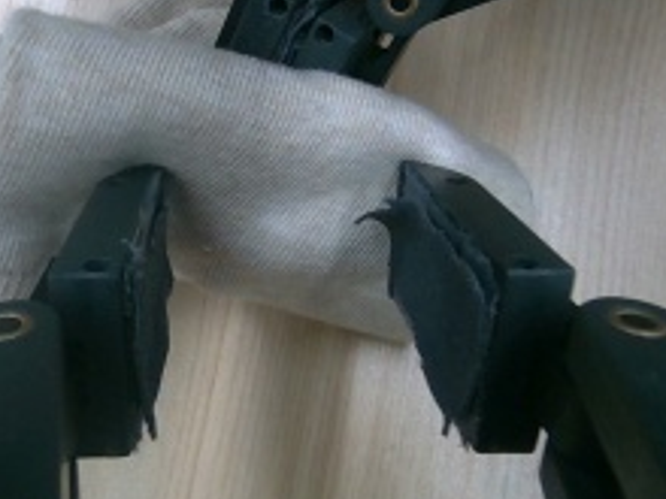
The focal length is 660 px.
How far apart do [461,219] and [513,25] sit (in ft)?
0.295

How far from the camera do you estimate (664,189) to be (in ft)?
0.489

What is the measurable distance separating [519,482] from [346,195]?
0.251 feet

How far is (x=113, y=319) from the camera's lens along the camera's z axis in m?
0.066

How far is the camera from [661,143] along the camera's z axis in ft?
0.494

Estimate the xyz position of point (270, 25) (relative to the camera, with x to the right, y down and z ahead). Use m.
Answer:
(-0.009, -0.032, 0.091)

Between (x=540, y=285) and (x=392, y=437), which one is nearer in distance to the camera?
(x=540, y=285)

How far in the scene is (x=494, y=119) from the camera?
5.80 inches

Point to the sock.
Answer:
(276, 149)

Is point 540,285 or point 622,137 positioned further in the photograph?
point 622,137

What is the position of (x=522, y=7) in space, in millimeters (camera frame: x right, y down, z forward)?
(42, -54, 152)

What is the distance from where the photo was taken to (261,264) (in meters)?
0.098

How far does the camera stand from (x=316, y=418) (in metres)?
0.133

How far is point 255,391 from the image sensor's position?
0.433ft

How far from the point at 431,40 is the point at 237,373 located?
0.275 ft

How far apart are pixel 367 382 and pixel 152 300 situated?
6.8 centimetres

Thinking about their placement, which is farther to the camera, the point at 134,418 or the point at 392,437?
the point at 392,437

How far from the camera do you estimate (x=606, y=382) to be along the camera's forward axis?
0.209 ft
